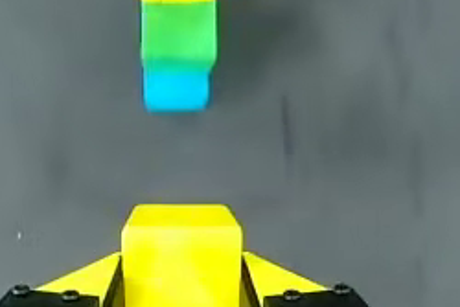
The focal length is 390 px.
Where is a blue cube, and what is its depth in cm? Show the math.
Pixel: (170, 89)
Edge pixels: (144, 90), (208, 90)
Apparent size = 208 - 144 = 64 px
Actual size ≈ 3.1 cm
Depth = focal length · actual size / apparent size = 390 · 3.1 / 64 = 18.9 cm
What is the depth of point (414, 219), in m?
0.21
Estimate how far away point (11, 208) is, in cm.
19.9
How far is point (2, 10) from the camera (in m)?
0.21
